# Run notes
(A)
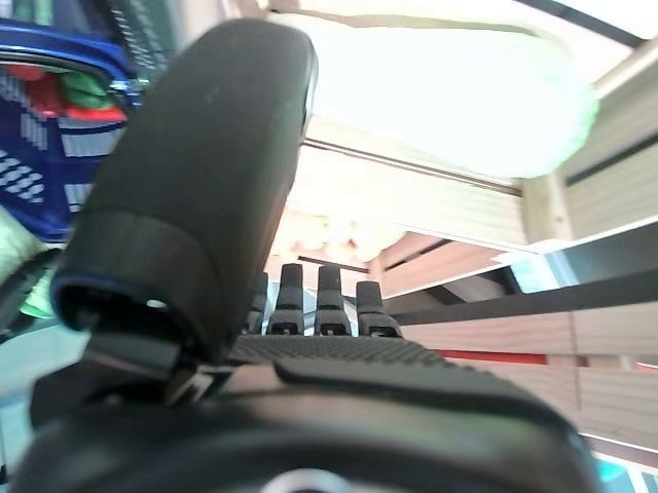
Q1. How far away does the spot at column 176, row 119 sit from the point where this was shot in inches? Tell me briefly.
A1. Around 2.4 in.

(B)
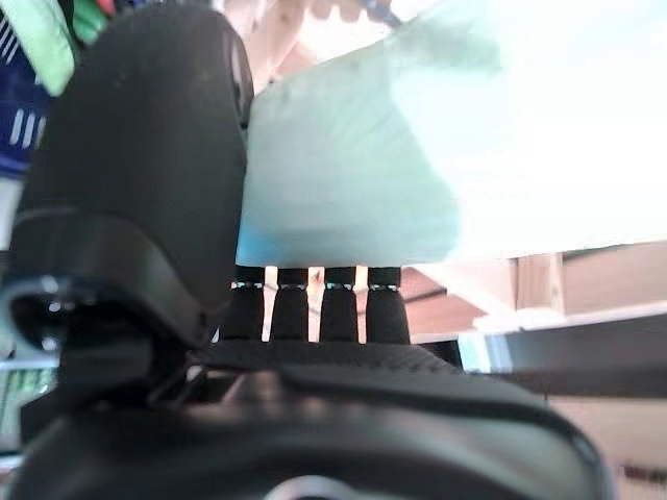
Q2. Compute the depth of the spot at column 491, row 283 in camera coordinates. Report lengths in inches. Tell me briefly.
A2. Depth: 12.2 in.

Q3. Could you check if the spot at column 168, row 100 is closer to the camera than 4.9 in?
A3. yes

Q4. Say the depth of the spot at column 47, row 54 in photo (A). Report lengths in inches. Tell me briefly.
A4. Close to 11.5 in.

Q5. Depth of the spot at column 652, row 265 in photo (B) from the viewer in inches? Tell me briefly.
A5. I'd estimate 9.2 in.

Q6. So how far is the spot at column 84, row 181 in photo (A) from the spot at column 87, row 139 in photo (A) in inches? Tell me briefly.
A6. Close to 4.0 in.

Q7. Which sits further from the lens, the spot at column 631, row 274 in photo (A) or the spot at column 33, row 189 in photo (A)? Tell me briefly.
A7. That would be the spot at column 33, row 189 in photo (A).

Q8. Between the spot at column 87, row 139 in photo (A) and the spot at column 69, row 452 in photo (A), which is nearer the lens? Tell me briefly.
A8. The spot at column 69, row 452 in photo (A) is in front.

